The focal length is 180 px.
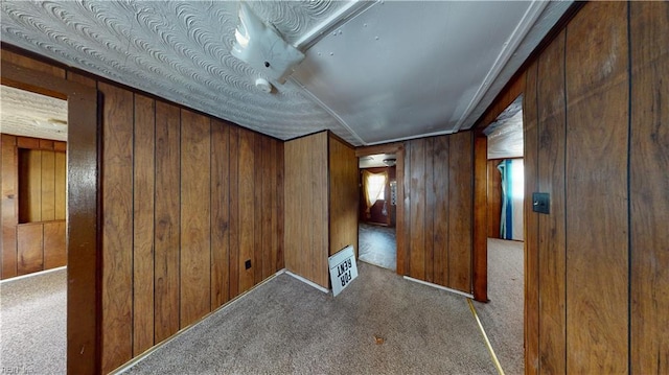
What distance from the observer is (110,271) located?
4.15 ft

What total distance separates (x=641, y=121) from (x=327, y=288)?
2.42 meters

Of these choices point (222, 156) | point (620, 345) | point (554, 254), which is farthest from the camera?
point (222, 156)

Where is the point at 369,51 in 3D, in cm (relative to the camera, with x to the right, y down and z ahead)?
(19, -74, 96)

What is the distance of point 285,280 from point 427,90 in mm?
2661

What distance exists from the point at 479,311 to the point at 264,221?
8.66 feet

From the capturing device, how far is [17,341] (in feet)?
4.83

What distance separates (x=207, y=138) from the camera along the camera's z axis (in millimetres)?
1811

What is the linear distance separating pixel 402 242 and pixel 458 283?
2.46 ft

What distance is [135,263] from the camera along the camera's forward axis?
1.37 meters

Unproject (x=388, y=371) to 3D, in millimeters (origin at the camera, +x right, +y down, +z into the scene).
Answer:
(380, 1297, 1246)

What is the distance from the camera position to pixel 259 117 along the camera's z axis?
1.86 metres

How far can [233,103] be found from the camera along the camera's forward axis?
158 centimetres

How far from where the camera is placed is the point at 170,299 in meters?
1.55

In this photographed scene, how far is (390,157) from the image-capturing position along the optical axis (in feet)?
13.1

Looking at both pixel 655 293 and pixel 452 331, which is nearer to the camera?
pixel 655 293

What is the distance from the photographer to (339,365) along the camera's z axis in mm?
1297

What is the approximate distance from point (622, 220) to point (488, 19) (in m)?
0.92

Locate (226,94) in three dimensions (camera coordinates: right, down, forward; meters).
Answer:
(-0.87, -0.75, 1.43)

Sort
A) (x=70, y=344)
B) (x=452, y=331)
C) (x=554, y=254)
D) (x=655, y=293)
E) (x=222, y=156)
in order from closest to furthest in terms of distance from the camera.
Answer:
(x=655, y=293)
(x=554, y=254)
(x=70, y=344)
(x=452, y=331)
(x=222, y=156)

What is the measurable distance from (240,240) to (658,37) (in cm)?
283

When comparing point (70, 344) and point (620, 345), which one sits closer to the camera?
point (620, 345)

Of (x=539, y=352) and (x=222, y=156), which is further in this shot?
(x=222, y=156)
